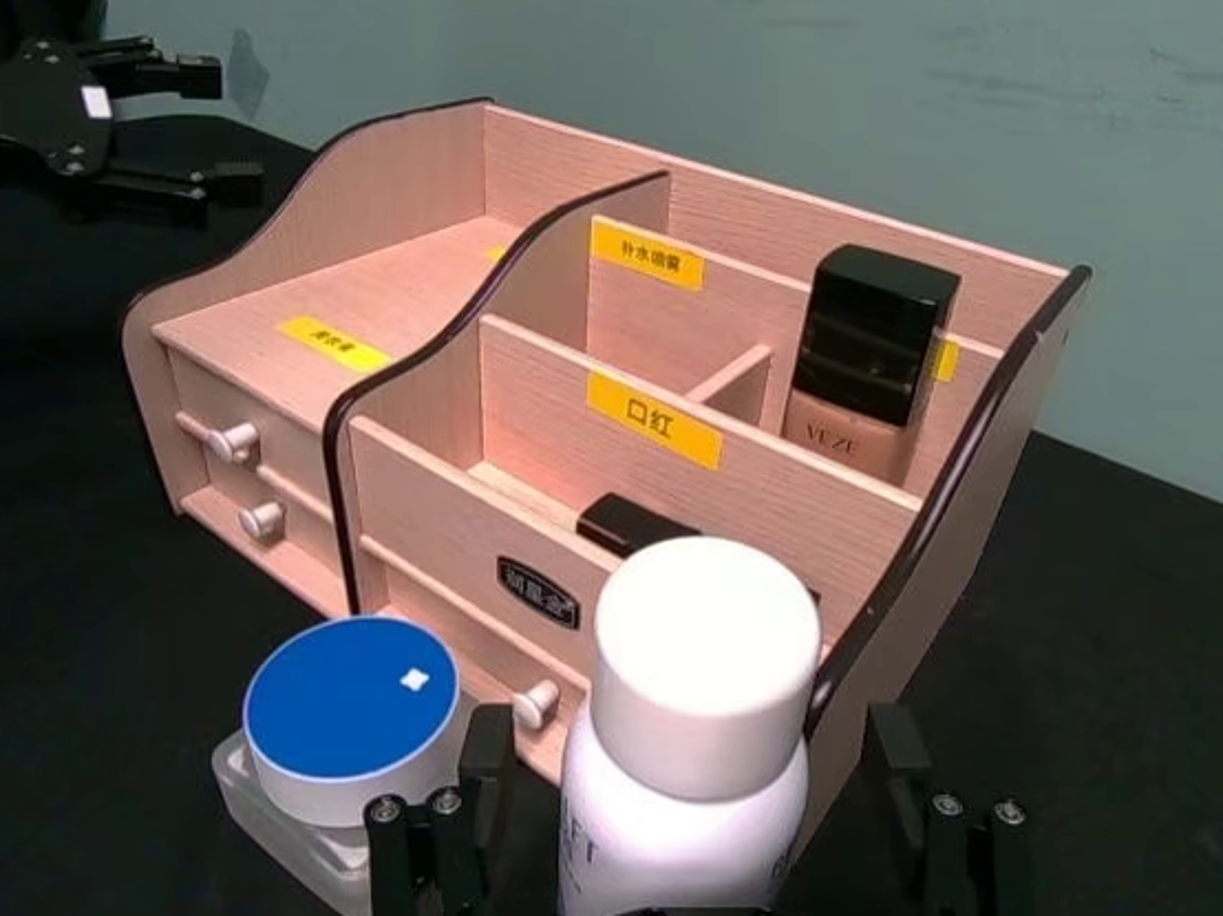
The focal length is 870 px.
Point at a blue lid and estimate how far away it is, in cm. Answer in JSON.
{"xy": [354, 696], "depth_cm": 22.3}
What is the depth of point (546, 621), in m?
0.245
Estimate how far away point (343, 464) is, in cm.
26.8
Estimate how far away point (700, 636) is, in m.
0.129
